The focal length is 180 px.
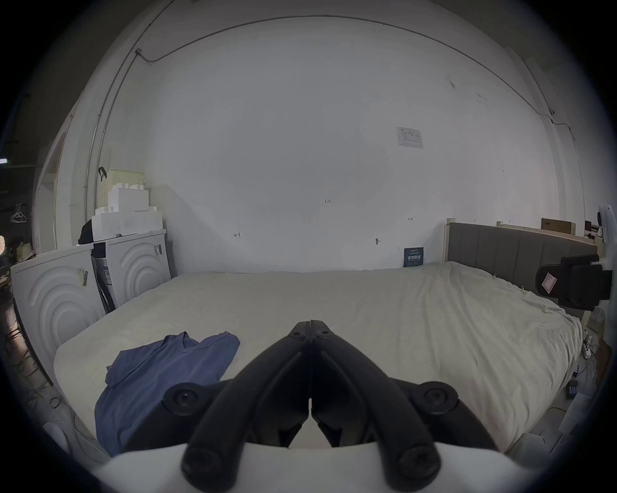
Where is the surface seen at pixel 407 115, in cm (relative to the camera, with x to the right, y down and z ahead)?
(77.4, -103.4, 105.2)

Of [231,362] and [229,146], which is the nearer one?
[231,362]

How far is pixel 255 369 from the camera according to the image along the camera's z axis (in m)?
0.064

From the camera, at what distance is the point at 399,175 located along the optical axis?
1146 mm

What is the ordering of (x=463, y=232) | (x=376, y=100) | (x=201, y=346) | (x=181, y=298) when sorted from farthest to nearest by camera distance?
(x=376, y=100) → (x=463, y=232) → (x=181, y=298) → (x=201, y=346)

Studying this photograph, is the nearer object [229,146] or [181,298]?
[181,298]

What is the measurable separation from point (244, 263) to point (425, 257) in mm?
1370

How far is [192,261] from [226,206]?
1.757ft

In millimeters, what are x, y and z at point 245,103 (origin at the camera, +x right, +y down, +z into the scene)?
(-485, -1109, 1064)

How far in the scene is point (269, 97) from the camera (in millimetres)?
1056

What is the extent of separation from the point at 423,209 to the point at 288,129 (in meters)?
1.137

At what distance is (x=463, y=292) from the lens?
61.2 centimetres

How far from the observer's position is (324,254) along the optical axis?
4.074 ft

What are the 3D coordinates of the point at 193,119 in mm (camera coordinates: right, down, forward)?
(-958, -1073, 1080)

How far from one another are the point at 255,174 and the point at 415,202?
1165 millimetres

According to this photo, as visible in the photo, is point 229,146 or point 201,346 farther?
point 229,146

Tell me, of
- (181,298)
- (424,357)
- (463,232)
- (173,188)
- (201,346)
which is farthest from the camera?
(173,188)

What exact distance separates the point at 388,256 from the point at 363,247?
0.201m

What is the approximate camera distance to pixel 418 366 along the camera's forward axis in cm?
33.3

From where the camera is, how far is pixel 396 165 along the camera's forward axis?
1.134 meters

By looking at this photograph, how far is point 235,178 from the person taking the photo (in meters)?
1.171

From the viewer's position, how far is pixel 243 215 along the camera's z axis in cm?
121.1

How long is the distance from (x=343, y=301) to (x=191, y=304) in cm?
66.5
